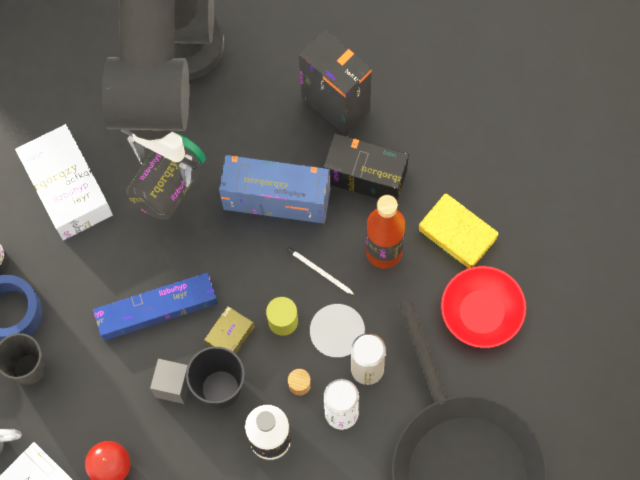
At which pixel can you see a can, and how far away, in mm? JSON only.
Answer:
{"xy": [367, 358], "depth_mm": 2362}

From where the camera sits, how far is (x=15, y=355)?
2.488 m

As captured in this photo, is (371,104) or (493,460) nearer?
(493,460)

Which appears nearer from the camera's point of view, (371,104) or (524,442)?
(524,442)

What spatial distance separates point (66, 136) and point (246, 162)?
0.309m

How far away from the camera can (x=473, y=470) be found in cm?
243.6

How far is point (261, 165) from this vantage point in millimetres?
2502

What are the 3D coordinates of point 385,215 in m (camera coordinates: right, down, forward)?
(0.099, -0.037, 2.338)

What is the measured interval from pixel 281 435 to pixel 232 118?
58.5 cm

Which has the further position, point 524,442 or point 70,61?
point 70,61

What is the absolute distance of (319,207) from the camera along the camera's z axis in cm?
249.7

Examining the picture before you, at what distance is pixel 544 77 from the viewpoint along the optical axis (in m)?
2.646

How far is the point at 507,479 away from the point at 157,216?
0.689 metres

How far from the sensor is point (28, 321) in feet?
8.136

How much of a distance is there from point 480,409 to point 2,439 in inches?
29.80

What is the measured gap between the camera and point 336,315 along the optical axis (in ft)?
8.263

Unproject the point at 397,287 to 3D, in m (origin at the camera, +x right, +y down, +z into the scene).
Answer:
(0.127, 0.078, 2.536)

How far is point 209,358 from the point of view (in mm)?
2435
